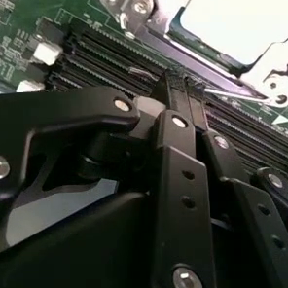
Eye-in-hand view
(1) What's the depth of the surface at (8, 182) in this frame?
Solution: 2.8 inches.
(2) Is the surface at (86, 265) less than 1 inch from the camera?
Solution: No.
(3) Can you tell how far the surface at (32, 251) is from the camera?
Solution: 2.6 inches.
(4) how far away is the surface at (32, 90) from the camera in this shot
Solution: 6.5 inches.
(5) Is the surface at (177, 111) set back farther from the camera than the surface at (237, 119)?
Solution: No.
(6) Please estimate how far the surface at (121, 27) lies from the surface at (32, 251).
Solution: 4.8 inches.
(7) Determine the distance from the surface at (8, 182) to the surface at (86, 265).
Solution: 0.8 inches.
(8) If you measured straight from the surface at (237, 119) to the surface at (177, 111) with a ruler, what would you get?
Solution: 2.7 inches.
